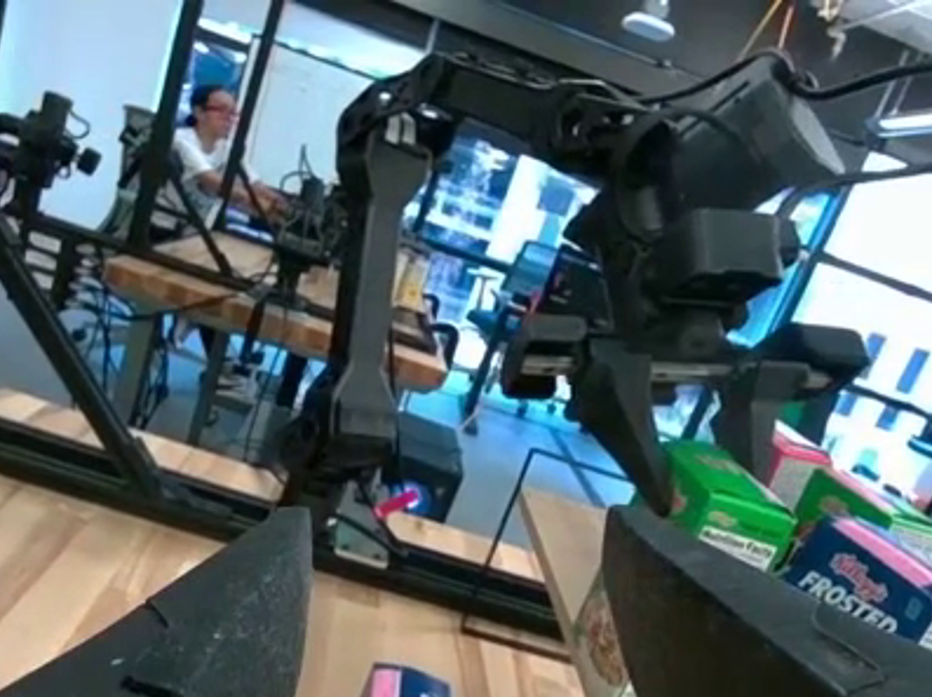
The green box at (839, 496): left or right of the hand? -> right
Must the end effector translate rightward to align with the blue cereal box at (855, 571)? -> yes
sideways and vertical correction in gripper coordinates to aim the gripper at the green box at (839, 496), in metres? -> 0.242 right, then 0.144 down
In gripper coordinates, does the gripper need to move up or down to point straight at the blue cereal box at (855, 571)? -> down
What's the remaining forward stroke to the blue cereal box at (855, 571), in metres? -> 0.177
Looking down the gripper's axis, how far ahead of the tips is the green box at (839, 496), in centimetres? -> 30.1
